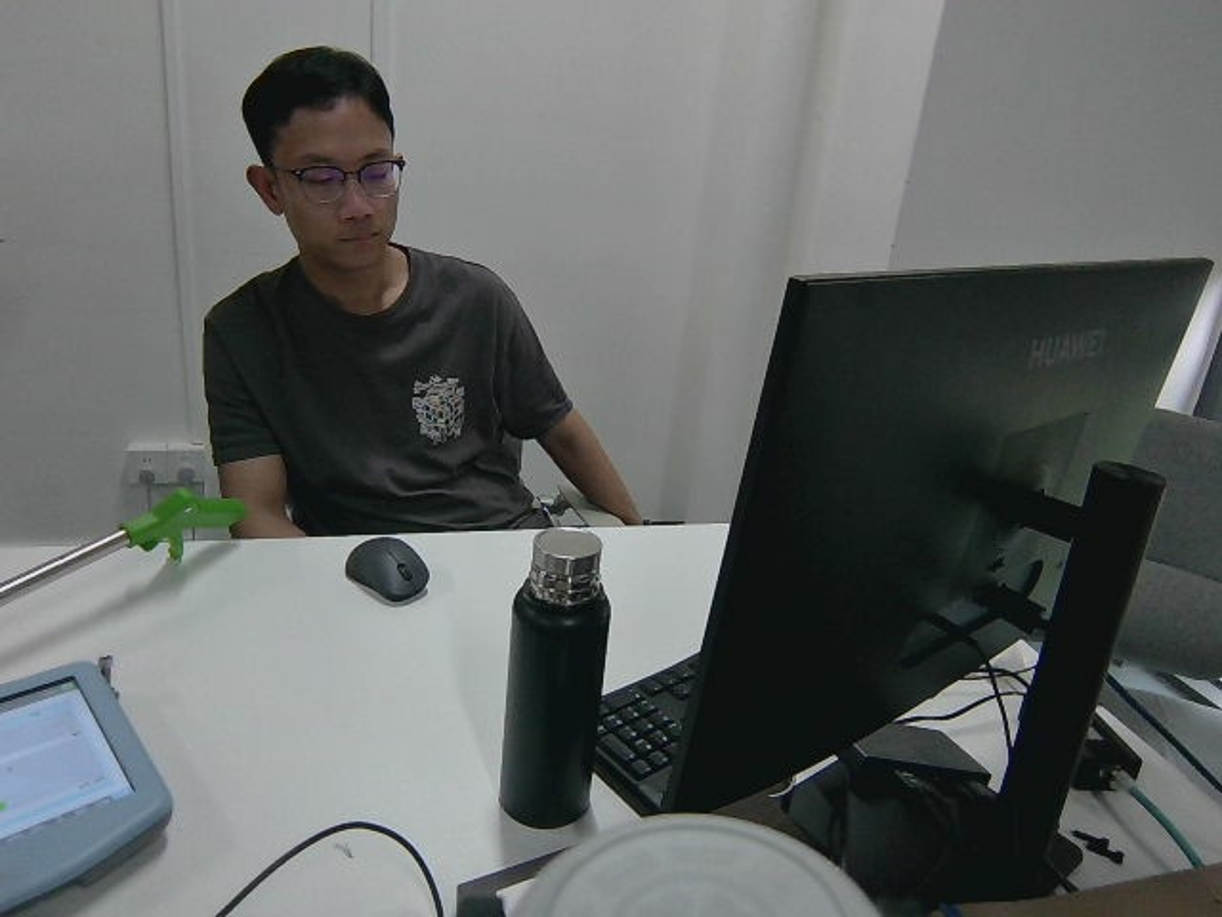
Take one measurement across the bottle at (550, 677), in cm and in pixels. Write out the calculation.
Physical span ≈ 6.7 cm
Edges: (508, 672), (601, 683)
Apparent span = √((601 - 508)² + (683 - 672)²) = 94 px
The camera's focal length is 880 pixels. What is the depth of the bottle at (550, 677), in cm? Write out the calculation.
Distance from the camera = focal length · physical span / apparent span = 880 · 6.7 / 94 = 62.7 cm
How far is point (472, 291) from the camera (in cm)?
129.2
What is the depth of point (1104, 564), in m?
0.539
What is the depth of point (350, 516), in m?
1.273
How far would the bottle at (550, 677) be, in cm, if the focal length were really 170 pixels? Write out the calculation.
Distance from the camera = focal length · physical span / apparent span = 170 · 6.7 / 94 = 12.1 cm
